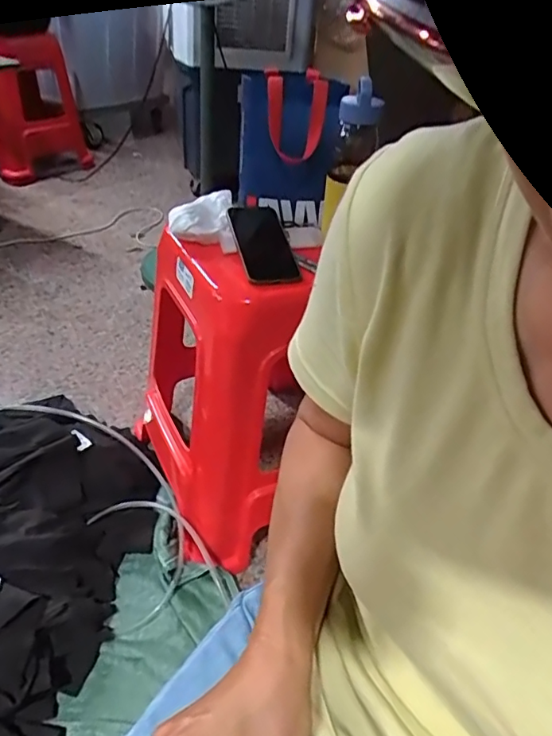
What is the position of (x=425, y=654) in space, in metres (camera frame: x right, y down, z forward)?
(0.076, 0.145, 0.273)

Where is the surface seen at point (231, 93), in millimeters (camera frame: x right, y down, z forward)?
(-138, -841, 1650)

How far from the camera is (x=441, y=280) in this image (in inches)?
9.50

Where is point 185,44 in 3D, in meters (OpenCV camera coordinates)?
(-0.337, -1.206, 2.009)

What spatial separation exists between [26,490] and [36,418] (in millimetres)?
155

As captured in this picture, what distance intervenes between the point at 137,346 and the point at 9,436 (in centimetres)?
53.0

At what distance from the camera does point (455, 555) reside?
253mm

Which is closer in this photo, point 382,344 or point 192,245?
point 382,344

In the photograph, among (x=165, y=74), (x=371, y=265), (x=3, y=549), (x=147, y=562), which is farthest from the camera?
(x=165, y=74)

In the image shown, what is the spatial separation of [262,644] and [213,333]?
18.53 inches

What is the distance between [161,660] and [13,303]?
1.074m

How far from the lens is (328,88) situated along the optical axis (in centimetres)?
76.0

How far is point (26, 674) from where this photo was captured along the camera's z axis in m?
0.687

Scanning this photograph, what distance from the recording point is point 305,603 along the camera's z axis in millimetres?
333

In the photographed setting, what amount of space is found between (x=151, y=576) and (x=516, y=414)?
815mm

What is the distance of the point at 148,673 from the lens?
77.4 cm

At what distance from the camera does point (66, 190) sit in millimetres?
2085

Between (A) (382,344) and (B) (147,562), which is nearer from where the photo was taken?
(A) (382,344)

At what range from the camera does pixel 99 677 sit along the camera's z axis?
767mm

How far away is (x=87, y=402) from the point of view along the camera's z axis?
1199 mm

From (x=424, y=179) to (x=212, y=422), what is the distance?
608 mm

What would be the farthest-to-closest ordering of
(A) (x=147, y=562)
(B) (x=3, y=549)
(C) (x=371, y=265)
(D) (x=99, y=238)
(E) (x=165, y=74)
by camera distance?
(E) (x=165, y=74) → (D) (x=99, y=238) → (A) (x=147, y=562) → (B) (x=3, y=549) → (C) (x=371, y=265)

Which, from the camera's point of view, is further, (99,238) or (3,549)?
(99,238)
